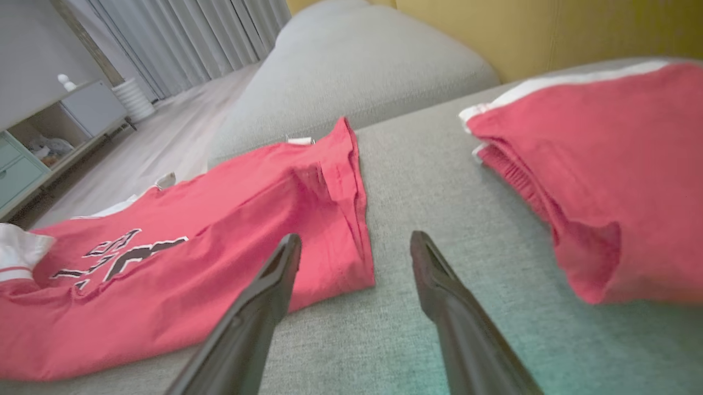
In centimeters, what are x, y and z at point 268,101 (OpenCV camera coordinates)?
(-16.2, -22.9, 52.2)

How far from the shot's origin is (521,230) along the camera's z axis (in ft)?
0.468

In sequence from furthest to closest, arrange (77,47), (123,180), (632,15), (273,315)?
(77,47)
(123,180)
(632,15)
(273,315)

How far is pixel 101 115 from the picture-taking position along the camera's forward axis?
211.4 cm

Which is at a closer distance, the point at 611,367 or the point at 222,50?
the point at 611,367

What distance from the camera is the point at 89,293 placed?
0.197 metres

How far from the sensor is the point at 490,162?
0.516 ft

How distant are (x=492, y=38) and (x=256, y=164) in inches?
18.22

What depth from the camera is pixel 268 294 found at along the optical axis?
79 mm

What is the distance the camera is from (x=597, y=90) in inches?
6.07

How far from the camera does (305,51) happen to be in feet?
2.407

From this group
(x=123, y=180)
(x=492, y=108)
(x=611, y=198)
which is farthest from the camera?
(x=123, y=180)

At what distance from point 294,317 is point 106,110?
9.913ft

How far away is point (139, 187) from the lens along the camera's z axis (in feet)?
4.658

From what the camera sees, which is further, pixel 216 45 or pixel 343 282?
pixel 216 45

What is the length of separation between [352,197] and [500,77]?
1.462ft

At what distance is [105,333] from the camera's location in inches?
6.51

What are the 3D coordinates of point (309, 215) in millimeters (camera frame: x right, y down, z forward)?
(-27, -2, 173)

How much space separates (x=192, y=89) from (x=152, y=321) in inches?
149.57

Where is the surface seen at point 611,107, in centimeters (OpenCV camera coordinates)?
(14.1, -6.1, 14.1)

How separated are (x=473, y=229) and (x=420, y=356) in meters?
0.075

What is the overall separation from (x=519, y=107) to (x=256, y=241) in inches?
7.10

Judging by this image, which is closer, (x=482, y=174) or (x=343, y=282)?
(x=343, y=282)
